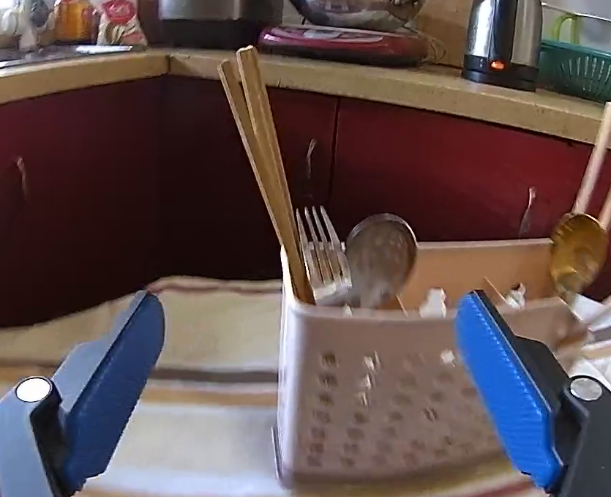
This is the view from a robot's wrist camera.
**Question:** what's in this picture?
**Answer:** A gripper with blue finger pads is in front of a utensil holder with chopsticks, a fork and spoons on a striped cloth, with red kitchen cabinets and a countertop behind.

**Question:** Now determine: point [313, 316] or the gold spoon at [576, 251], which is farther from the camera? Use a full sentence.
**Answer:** Between point [313, 316] and the gold spoon at [576, 251], the greater distance from the camera belongs to the gold spoon at [576, 251].

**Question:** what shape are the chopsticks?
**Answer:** long, thin and straight

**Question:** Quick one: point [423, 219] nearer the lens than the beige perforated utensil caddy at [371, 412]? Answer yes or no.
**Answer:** no

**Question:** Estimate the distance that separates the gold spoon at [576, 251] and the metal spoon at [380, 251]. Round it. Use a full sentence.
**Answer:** From the gold spoon at [576, 251] to the metal spoon at [380, 251] it is 5 inches.

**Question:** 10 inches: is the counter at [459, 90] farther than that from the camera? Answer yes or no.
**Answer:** yes

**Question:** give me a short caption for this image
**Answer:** Robot gripper facing a utensil caddy in a kitchen.

